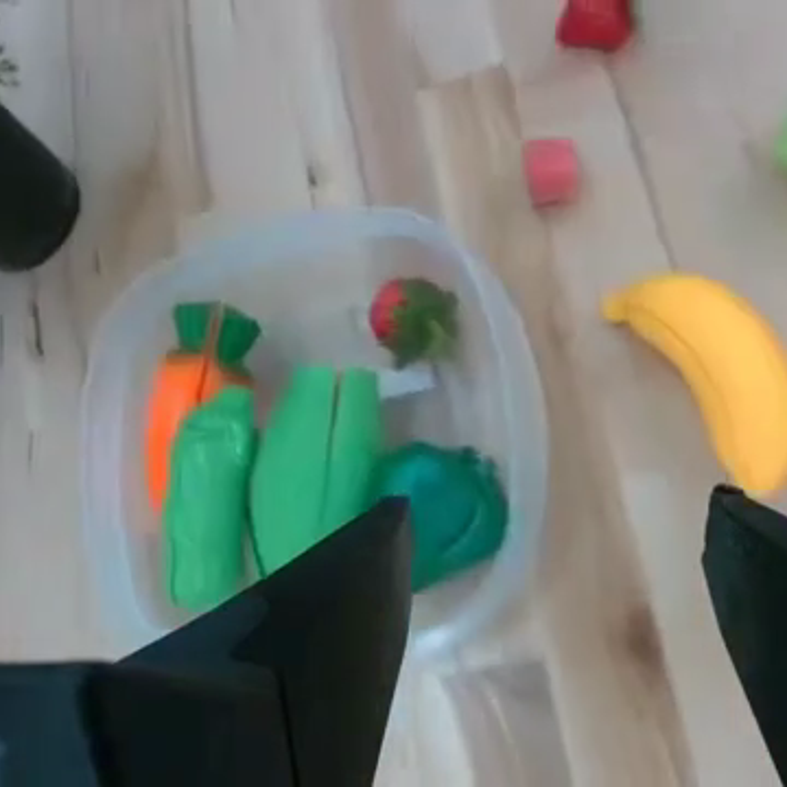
> Please estimate how far the tupperware at (132, 394) lies ahead of the gripper tips along its pointing axis. (in inches)
6.6
> Tell me if the tupperware at (132, 394) is further right than the fingers. True or false?
False.
